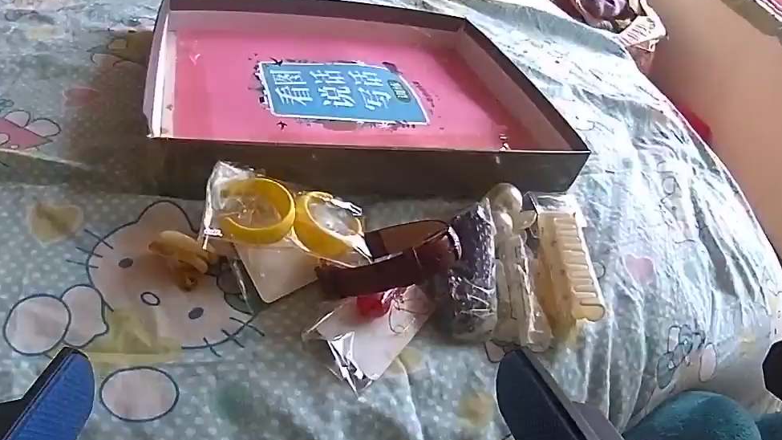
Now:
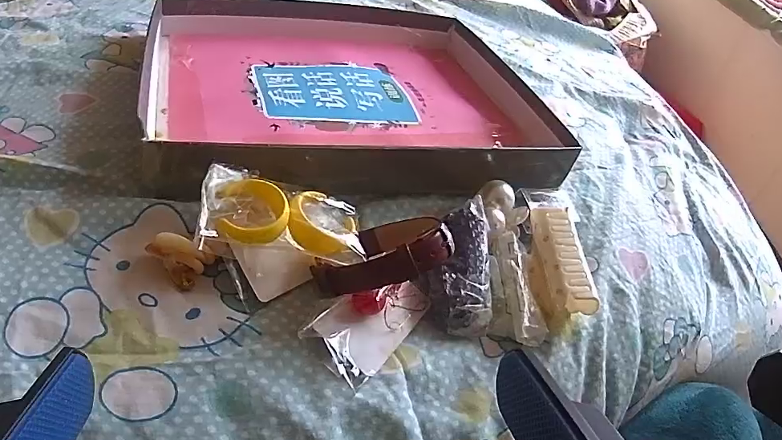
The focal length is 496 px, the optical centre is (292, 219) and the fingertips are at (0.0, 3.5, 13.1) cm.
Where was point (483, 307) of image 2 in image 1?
[488, 311]
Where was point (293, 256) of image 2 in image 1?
[297, 257]
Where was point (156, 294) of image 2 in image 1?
[159, 293]
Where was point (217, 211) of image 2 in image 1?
[222, 210]
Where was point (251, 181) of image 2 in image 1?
[257, 180]
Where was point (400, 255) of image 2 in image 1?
[406, 258]
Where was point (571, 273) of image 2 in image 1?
[577, 279]
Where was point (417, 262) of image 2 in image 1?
[423, 266]
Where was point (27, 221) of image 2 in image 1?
[30, 216]
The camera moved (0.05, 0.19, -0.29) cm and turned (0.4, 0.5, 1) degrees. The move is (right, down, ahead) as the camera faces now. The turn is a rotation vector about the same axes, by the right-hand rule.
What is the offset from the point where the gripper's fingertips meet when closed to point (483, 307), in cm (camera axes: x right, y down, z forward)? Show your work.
In image 1: (488, 311)
Lens distortion: small
With the camera's turn undone = (488, 311) rotated by (-0.4, -0.5, -1) degrees = (485, 311)
Disparity in y = 311 - 307 = 4 px, too small to triangulate
Depth ≈ 25.0 cm
Right of the camera ≈ 10.3 cm
Down from the camera ≈ 4.7 cm
Offset = (right, down, depth) - fingertips = (10.3, 4.7, 25.0) - (0.0, 3.5, 13.1) = (10.3, 1.2, 11.9) cm
Is that point where the fingertips would close? no
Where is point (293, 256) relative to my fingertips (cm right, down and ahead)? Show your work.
In image 1: (297, 257)
Lens distortion: small
With the camera's turn undone = (297, 257) rotated by (-0.4, -0.5, -1) degrees = (293, 260)
Disparity in y = 260 - 256 = 4 px, too small to triangulate
Depth ≈ 24.7 cm
Right of the camera = (x - centre x) * depth / focal length = (293 - 292) * 24.7 / 496 = 0.0 cm
Down from the camera = (y - centre y) * depth / focal length = (256 - 219) * 24.7 / 496 = 1.8 cm
Offset = (right, down, depth) - fingertips = (0.0, 1.8, 24.7) - (0.0, 3.5, 13.1) = (0.0, -1.7, 11.6) cm
Is that point where the fingertips would close? no
